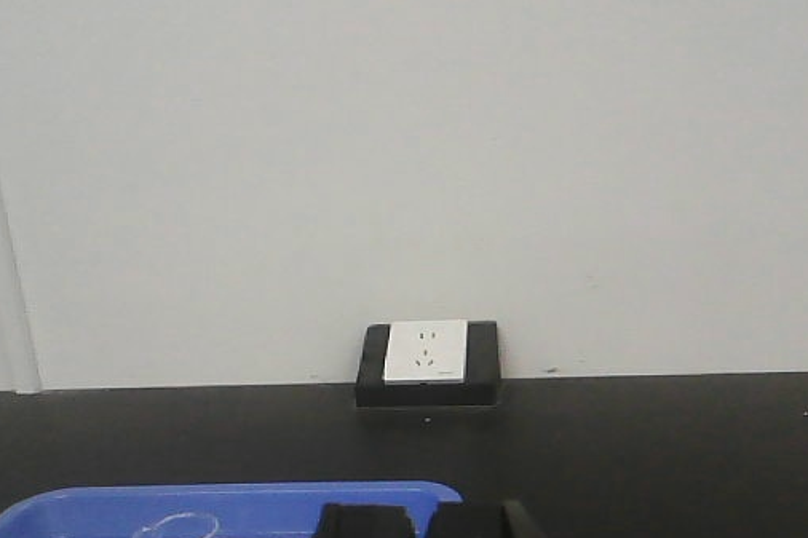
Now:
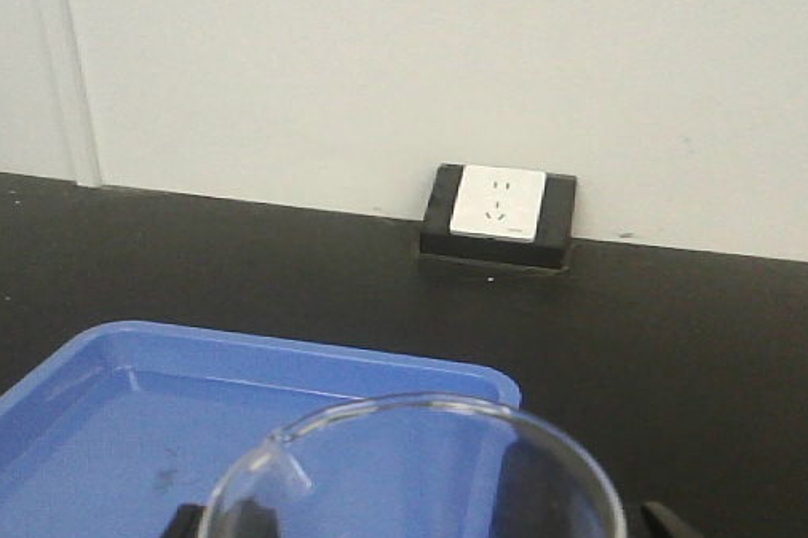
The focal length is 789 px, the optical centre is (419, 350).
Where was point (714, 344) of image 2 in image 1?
[646, 446]
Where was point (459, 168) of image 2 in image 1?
[386, 326]
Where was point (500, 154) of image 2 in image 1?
[423, 310]
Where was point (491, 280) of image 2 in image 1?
[427, 420]
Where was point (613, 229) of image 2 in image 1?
[539, 366]
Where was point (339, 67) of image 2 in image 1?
[265, 252]
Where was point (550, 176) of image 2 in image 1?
[471, 323]
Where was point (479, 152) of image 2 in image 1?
[404, 311]
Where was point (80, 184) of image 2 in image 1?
[20, 392]
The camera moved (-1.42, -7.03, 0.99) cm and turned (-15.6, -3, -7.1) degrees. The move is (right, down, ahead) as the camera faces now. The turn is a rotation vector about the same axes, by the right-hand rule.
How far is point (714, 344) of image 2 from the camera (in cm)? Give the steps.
Match in image 1: (646, 446)
Lens distortion: small
Corrected for the turn = (646, 446) rotated by (15.6, 3, 7.1) degrees = (691, 261)
Shift in y = 261 - 344 = -83 px
Pixels from centre = 261 - 350 = -89 px
Depth = (focal length * move down - pixels from centre * move ahead) / shift = (789 * (-7.03) - (-89) * 0.99) / (-83) = (-5546.67 - (-88.11)) / (-83) = -5458.56 / (-83) = 65.8 cm
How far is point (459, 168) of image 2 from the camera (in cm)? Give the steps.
Match in image 1: (386, 326)
Lens distortion: small
Corrected for the turn = (386, 326) rotated by (15.6, 3, 7.1) degrees = (444, 103)
Shift in y = 103 - 168 = -65 px
Pixels from centre = 103 - 350 = -247 px
Depth = (focal length * move down - pixels from centre * move ahead) / shift = (789 * (-7.03) - (-247) * 0.99) / (-65) = (-5546.67 - (-244.53)) / (-65) = -5302.14 / (-65) = 81.6 cm
